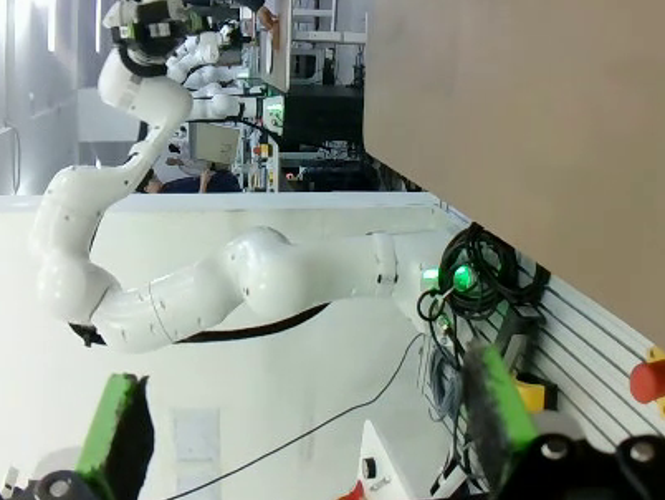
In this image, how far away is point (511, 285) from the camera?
2.843ft

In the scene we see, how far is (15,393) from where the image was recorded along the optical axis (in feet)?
6.093

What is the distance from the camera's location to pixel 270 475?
7.197ft

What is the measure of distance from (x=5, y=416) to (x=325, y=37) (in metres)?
2.560

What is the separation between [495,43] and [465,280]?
0.420 meters

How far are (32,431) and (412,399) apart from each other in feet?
4.569

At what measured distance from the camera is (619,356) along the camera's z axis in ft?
2.122

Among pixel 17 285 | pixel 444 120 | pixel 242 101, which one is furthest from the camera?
pixel 242 101

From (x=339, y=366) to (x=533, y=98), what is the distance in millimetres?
1630

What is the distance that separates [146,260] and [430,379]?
3.554ft

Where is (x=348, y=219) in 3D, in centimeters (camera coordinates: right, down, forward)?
(5.1, -9.9, 194.1)

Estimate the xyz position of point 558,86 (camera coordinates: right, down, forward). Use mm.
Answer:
(217, -153, 529)

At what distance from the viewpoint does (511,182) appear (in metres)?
0.631

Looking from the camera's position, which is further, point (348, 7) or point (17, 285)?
point (348, 7)

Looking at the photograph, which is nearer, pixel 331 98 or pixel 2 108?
pixel 331 98

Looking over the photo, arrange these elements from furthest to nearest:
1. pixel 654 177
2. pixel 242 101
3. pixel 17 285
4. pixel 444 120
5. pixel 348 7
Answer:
pixel 348 7 → pixel 242 101 → pixel 17 285 → pixel 444 120 → pixel 654 177

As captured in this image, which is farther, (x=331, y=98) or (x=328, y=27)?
(x=328, y=27)

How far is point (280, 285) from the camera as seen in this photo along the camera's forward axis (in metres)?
0.921

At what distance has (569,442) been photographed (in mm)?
102

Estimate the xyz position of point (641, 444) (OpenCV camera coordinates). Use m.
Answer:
(0.058, 0.037, 0.098)

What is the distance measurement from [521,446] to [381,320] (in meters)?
1.966

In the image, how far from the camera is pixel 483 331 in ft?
3.145

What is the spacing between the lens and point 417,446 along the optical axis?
6.736 ft
